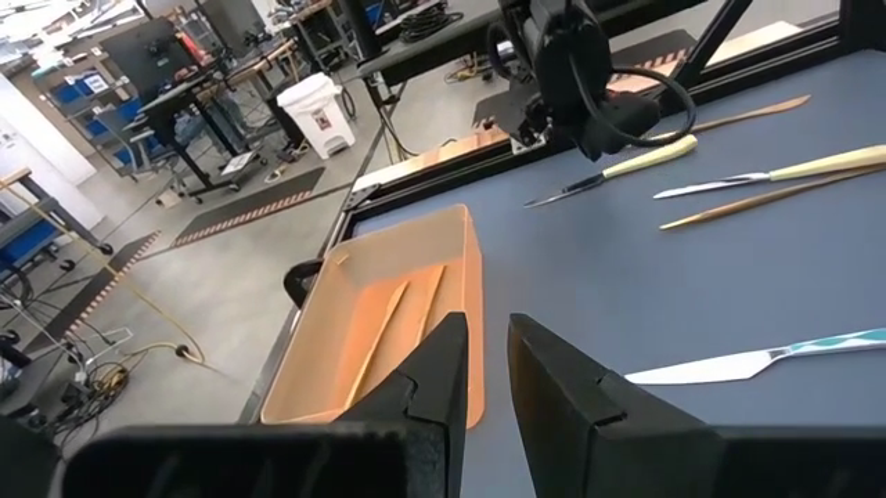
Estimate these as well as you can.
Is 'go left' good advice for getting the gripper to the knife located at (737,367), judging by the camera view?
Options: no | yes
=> no
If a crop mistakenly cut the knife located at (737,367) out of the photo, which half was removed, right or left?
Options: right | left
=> right
